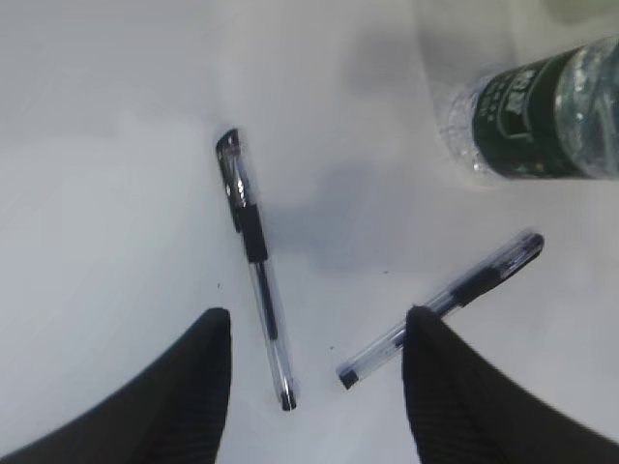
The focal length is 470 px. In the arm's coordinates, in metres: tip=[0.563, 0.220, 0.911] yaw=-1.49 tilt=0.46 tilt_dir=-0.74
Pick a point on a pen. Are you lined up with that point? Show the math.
Pen: pixel (244, 208)
Where the gripper would land: (228, 263)
Gap right in the picture ≈ 0.007 m
Gap up in the picture ≈ 0.028 m
Picture right, in the arm's axes = (cos(yaw), sin(yaw)) = (cos(-1.49), sin(-1.49)) = (0.081, -0.997)
Picture up, in the arm's axes = (-sin(yaw), cos(yaw)) = (0.997, 0.081)
Move = gap right × picture right + gap up × picture up = 0.007 × (0.081, -0.997) + 0.028 × (0.997, 0.081) = (0.028, -0.005) m
New position = tip + move = (0.563, 0.220) + (0.028, -0.005) = (0.591, 0.215) m
Distance to move = √(0.028² + (-0.005)²) = 0.028 m
Lined up (within 0.02 m)? 0.028 ≥ 0.02, so no
